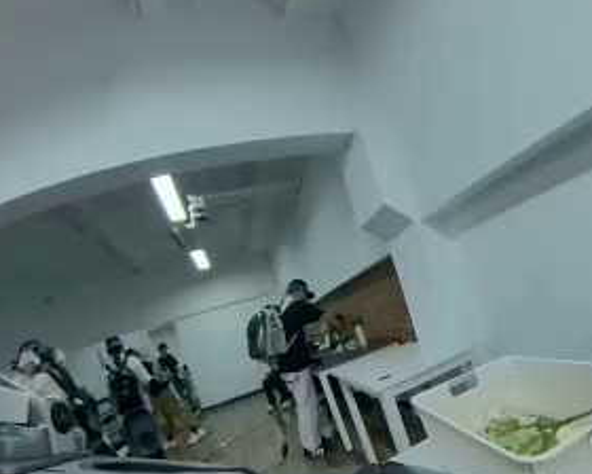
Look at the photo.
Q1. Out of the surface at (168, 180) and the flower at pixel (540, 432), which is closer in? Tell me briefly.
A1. The flower at pixel (540, 432), I think.

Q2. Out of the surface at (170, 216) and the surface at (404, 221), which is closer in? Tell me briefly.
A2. The surface at (404, 221), I think.

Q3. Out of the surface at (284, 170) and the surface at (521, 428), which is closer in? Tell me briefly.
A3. The surface at (521, 428), I think.

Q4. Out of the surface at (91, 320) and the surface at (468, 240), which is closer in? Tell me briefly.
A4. The surface at (468, 240), I think.

